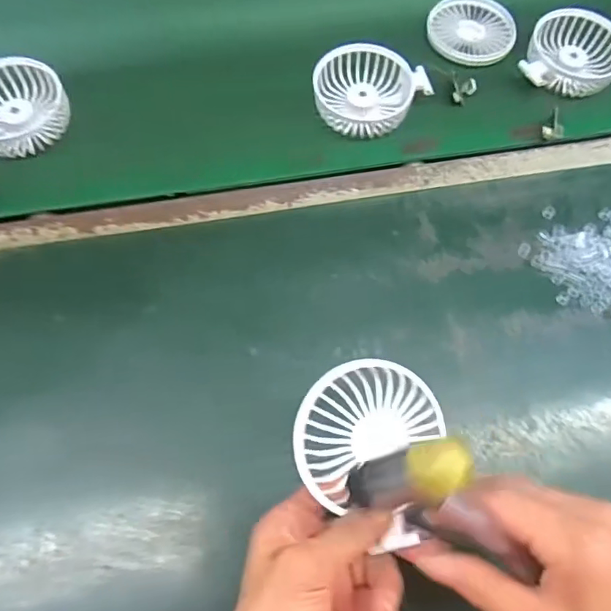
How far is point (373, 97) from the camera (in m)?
0.469
